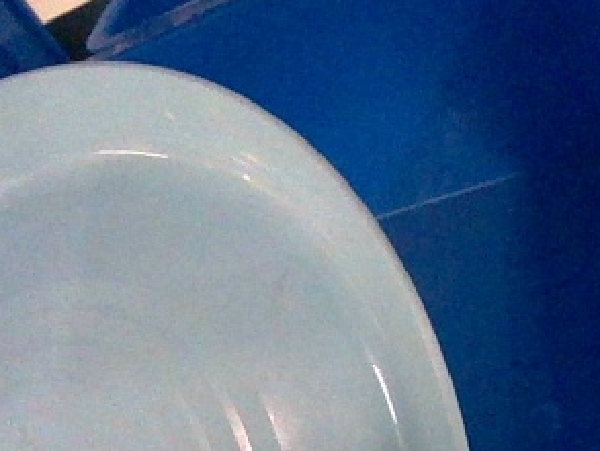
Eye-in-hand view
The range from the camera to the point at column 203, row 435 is 14 cm.
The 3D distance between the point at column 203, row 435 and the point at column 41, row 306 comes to 5 cm.
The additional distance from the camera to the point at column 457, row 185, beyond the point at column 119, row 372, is 34 cm.
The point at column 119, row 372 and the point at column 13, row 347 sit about 3 cm from each other.
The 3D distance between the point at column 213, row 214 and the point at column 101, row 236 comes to 3 cm.
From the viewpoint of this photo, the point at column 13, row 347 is 17 cm away.
